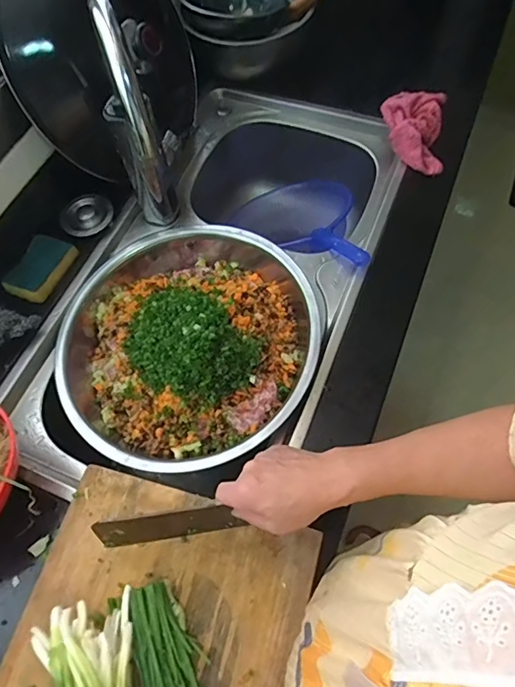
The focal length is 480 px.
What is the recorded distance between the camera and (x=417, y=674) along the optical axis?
263 mm

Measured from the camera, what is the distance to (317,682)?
1.208ft

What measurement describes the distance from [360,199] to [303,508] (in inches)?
24.06

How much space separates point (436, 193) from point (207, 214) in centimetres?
45.7

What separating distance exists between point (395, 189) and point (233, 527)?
2.001 feet

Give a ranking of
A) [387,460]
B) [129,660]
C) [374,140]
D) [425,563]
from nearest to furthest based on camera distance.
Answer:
[425,563], [387,460], [129,660], [374,140]

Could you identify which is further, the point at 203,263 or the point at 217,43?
the point at 217,43

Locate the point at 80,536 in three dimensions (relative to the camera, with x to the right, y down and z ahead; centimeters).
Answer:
(-20.1, 22.0, 54.8)

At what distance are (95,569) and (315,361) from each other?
1.165 feet

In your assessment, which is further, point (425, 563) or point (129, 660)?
point (129, 660)

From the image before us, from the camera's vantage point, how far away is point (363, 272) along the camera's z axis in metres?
0.700

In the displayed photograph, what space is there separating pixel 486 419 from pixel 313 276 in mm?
371

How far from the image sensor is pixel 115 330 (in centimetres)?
70.6

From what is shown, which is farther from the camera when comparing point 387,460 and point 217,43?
point 217,43

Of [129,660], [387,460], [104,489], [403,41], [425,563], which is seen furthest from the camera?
[403,41]

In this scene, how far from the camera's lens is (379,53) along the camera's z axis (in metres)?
1.056

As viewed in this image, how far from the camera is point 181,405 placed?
2.088 feet

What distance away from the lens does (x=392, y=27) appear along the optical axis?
3.374 feet

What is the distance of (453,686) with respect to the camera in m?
0.237

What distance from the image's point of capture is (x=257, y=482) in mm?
450

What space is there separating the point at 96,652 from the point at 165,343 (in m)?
0.345

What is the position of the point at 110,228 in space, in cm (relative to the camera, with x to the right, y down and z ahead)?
(-23.9, -18.6, 78.1)

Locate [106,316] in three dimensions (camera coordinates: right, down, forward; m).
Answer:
(-0.232, -0.042, 0.740)
